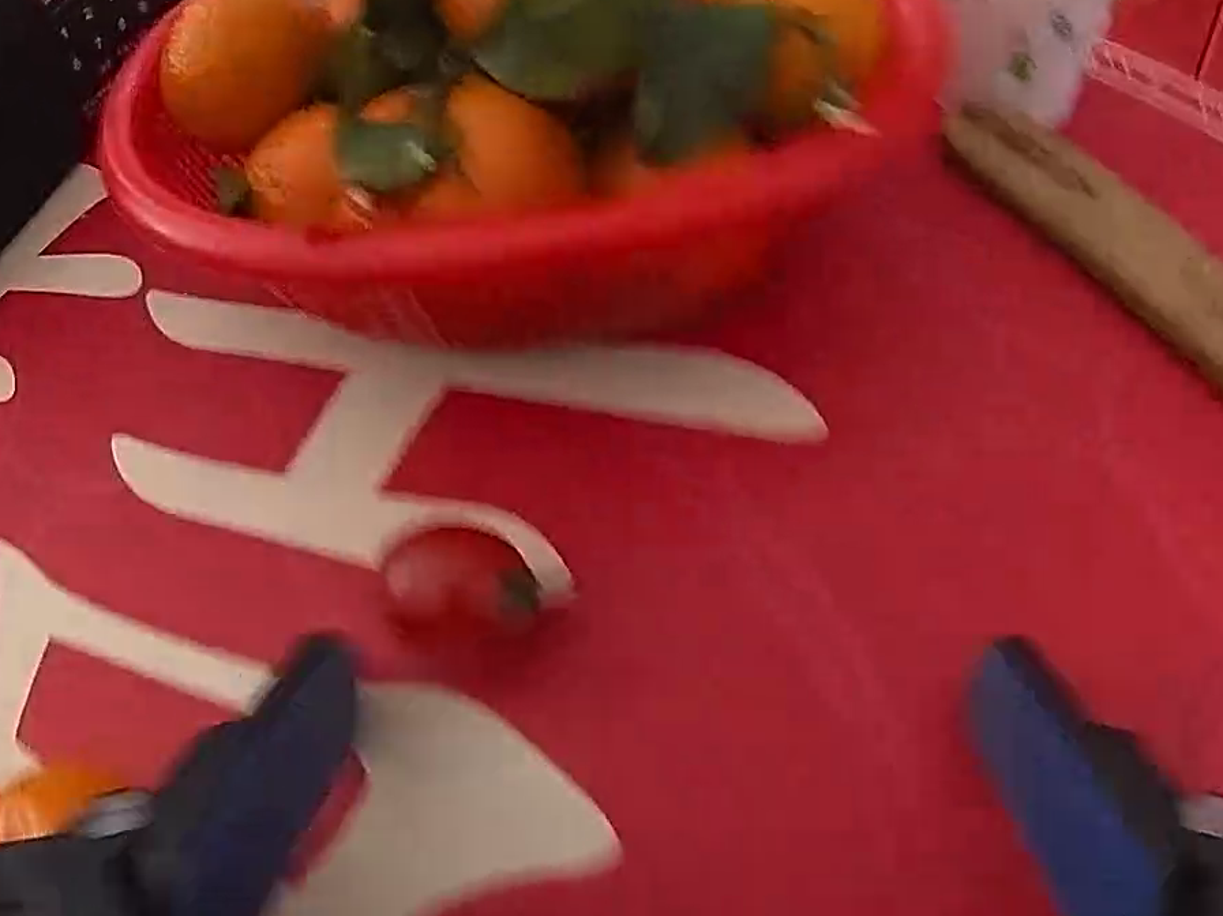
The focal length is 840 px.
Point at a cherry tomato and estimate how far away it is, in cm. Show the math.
Location: (454, 582)
Endpoints: (462, 526), (462, 638)
Size in the image = 638 − 526 = 112 px
True size ≈ 1.6 cm
Depth = focal length × true size ÷ size in the image = 840 × 1.6 ÷ 112 = 12.0 cm
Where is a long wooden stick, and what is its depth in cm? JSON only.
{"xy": [1219, 323], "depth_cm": 15.0}
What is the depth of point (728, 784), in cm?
10.9
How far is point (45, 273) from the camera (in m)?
0.179
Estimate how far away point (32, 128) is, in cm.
18.1
